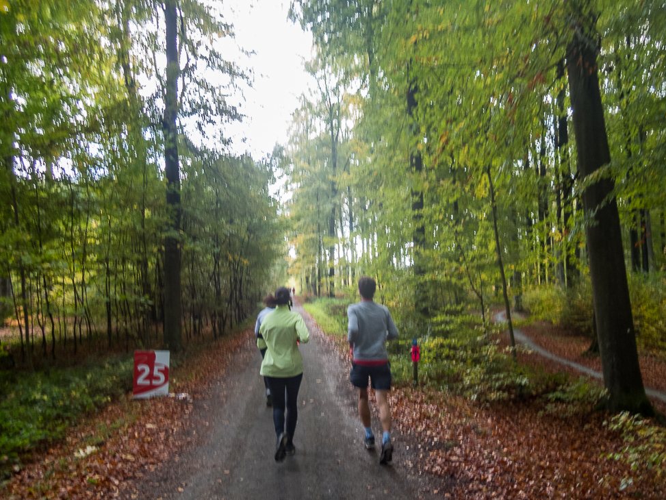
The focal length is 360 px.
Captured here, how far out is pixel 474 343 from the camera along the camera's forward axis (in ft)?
26.4

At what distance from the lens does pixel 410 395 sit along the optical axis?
23.2 feet

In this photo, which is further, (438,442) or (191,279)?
(191,279)

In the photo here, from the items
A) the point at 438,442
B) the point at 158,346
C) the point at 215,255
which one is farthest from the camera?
the point at 215,255

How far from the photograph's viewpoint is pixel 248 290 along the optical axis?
848 inches

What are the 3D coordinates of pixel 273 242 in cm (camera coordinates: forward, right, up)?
(1901, -316, 42)

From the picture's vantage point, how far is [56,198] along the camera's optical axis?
357 inches

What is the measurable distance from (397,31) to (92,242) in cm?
963

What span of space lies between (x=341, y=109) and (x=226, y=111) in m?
11.9

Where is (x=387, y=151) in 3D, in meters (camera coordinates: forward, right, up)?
(12.79, 1.99, 3.54)

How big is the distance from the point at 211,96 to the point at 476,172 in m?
8.83

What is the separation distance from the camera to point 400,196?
1246 centimetres

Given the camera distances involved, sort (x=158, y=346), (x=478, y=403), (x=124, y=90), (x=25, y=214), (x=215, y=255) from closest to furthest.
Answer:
(x=478, y=403)
(x=25, y=214)
(x=124, y=90)
(x=158, y=346)
(x=215, y=255)

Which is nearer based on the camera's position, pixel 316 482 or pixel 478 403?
pixel 316 482

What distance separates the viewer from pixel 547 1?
428 centimetres

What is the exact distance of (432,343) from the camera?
27.1ft

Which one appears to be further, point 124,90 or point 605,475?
point 124,90

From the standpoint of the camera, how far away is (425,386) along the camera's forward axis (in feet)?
25.7

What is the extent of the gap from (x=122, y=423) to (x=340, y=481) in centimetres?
413

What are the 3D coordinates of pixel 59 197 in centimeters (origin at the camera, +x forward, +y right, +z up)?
(914, -691, 133)

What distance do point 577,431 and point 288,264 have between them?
3187 centimetres

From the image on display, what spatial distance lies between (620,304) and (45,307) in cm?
1255

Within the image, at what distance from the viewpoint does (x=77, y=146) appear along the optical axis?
344 inches
